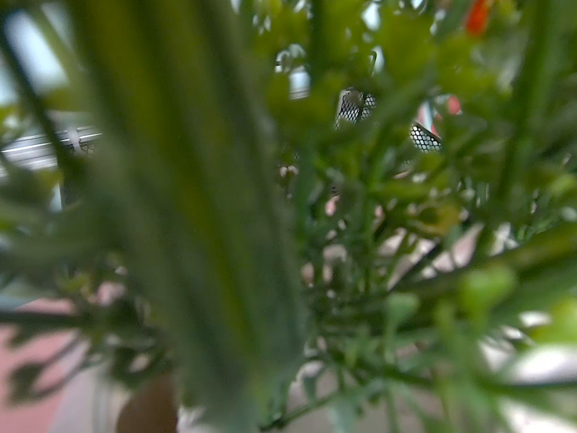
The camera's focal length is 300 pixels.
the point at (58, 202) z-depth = 6.8 cm
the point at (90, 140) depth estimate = 5.9 cm
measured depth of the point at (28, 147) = 11.4 cm
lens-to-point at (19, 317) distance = 7.1 cm
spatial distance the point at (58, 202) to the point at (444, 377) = 9.6 cm
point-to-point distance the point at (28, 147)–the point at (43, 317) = 7.5 cm
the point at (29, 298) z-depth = 6.9 cm
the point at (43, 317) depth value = 7.3 cm
